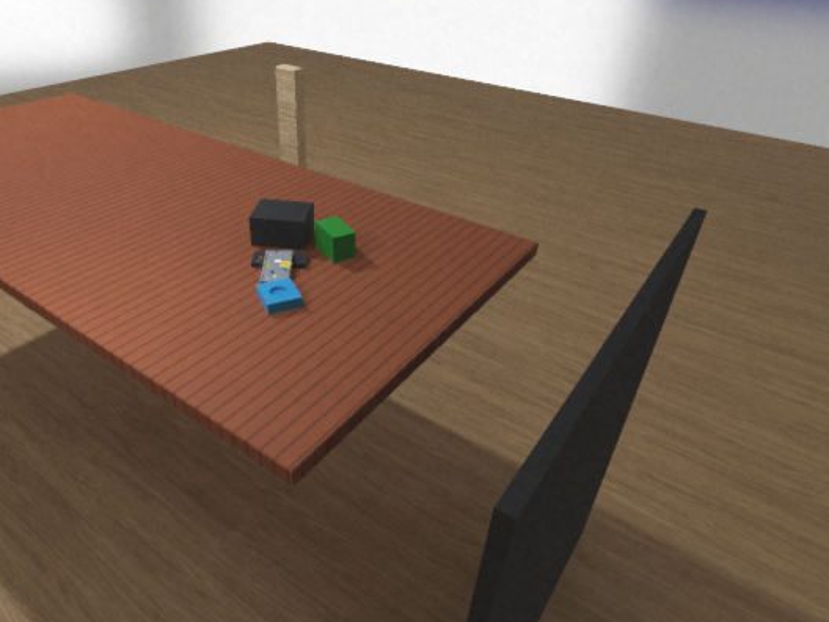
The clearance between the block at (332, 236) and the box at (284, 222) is 0.016 meters.
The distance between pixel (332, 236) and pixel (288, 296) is 0.168 meters.
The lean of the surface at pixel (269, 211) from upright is 89 deg.
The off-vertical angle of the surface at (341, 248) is 0 deg.
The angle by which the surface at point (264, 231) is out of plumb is 0 deg.
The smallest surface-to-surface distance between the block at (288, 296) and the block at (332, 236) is 0.112 meters.
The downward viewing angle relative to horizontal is 35 deg.
